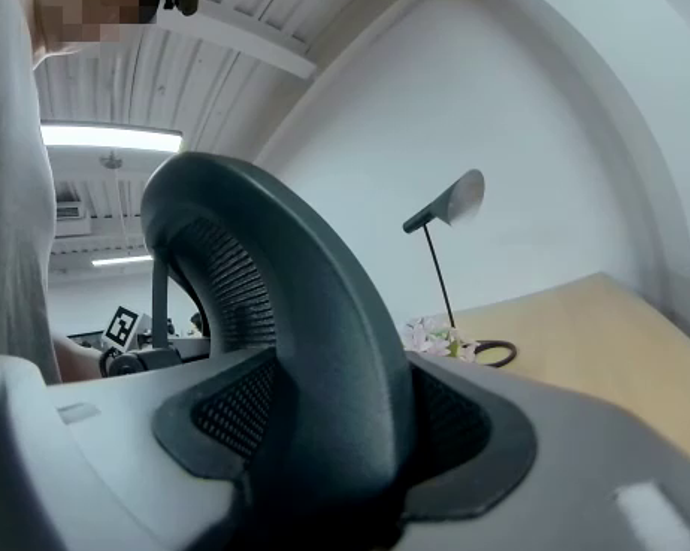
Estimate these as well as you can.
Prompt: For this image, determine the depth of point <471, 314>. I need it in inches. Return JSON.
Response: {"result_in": 38.2}

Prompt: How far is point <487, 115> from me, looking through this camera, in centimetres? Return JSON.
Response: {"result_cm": 79.9}

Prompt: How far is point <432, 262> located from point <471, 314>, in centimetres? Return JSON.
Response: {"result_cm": 34.4}

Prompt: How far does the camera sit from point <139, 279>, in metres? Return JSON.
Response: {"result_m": 3.666}

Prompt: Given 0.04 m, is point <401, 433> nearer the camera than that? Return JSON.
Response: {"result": false}

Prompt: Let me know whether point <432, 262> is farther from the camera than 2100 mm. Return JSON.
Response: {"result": false}

